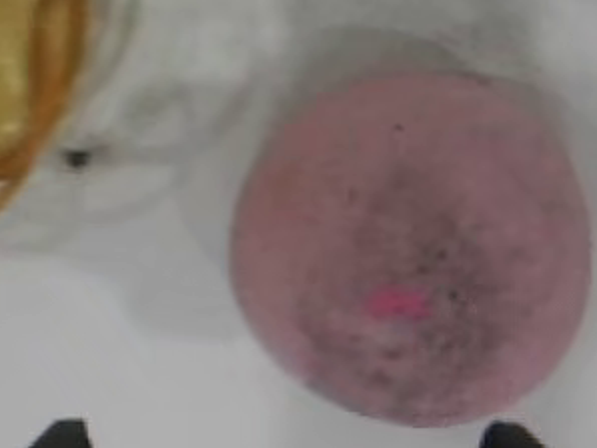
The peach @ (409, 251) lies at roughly 16 cm from the camera.
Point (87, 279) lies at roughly 21 cm from the camera.
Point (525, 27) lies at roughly 19 cm from the camera.
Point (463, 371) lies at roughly 16 cm from the camera.
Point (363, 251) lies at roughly 16 cm from the camera.
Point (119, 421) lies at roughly 22 cm from the camera.
